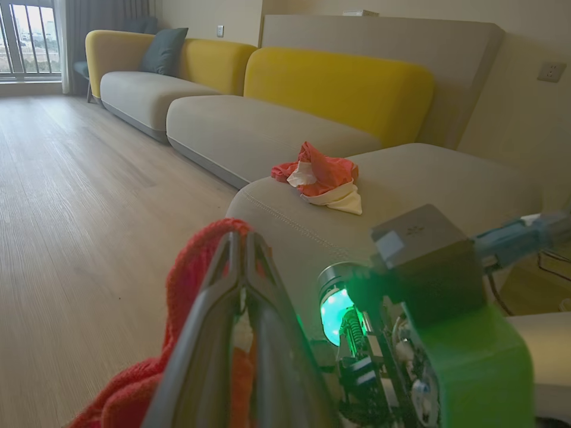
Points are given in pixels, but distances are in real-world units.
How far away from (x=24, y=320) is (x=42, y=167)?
1040 millimetres

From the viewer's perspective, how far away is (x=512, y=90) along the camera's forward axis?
1.630m

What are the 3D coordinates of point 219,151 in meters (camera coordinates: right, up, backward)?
(-0.325, 0.306, -1.384)

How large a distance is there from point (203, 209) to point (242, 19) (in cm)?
191.1

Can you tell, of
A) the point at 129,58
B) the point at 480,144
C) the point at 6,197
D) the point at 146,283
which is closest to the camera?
the point at 146,283

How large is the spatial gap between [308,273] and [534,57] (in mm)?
1793

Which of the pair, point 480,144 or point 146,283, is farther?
point 480,144

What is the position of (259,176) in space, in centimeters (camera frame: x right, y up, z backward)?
(-11.8, 16.4, -124.0)

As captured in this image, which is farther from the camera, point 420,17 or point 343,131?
point 420,17

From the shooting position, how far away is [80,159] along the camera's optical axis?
148.6cm

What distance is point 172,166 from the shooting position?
1.586 metres

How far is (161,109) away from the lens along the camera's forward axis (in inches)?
68.13

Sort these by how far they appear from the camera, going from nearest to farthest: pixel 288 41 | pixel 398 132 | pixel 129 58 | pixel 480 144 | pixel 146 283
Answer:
1. pixel 146 283
2. pixel 398 132
3. pixel 480 144
4. pixel 288 41
5. pixel 129 58

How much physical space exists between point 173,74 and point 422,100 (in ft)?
6.332

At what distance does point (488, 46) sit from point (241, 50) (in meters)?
1.439

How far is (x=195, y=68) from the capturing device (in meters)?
2.215

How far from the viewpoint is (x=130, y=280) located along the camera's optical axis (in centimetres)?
83.3

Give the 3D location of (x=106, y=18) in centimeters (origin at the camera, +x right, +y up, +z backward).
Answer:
(-195.6, 215.5, -284.1)

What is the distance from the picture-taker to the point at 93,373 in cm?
59.2

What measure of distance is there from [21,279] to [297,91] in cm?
156.6

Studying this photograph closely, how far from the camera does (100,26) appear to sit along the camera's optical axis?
9.284ft

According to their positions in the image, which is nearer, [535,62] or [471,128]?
[535,62]

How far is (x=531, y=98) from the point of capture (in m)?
1.588
